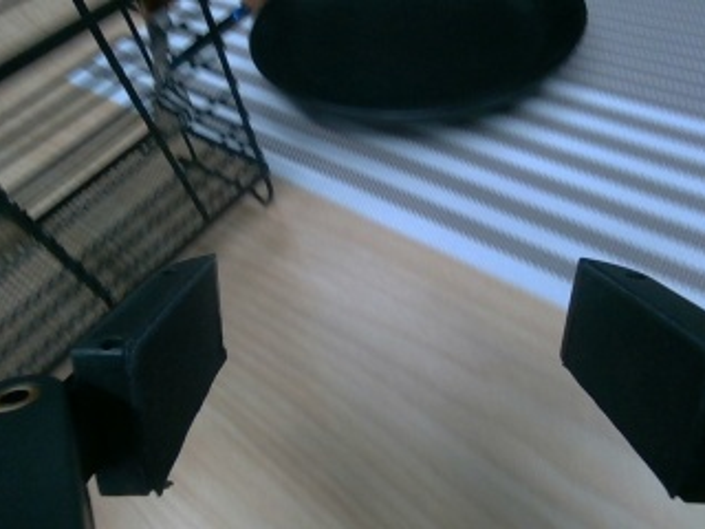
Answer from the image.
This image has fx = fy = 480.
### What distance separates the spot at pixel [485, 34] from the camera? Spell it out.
thirty-two centimetres

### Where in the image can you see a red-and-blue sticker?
not in this picture

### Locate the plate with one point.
[419, 49]

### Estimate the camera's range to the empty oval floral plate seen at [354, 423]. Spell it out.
not in this picture

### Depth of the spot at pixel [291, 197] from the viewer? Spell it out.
twenty-six centimetres

